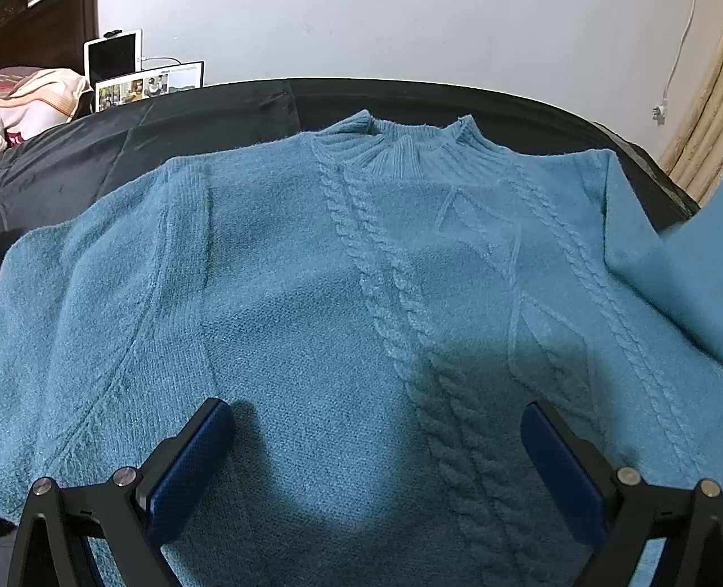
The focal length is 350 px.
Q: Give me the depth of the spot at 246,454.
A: It's about 11 centimetres away.
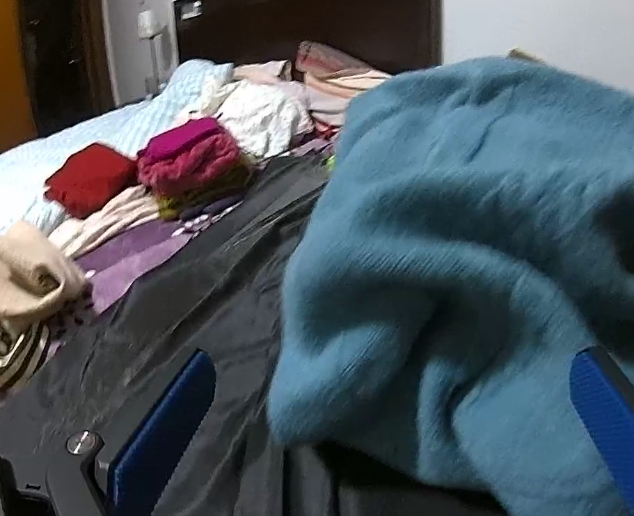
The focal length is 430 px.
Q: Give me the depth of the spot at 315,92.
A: It's about 138 centimetres away.
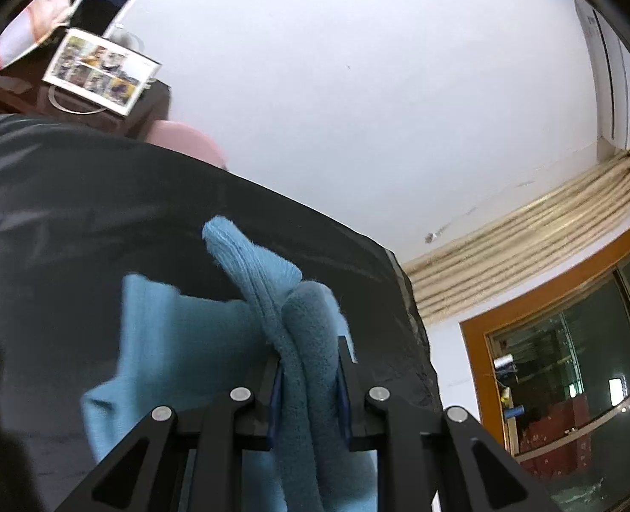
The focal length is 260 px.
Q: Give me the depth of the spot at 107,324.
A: It's about 15 centimetres away.
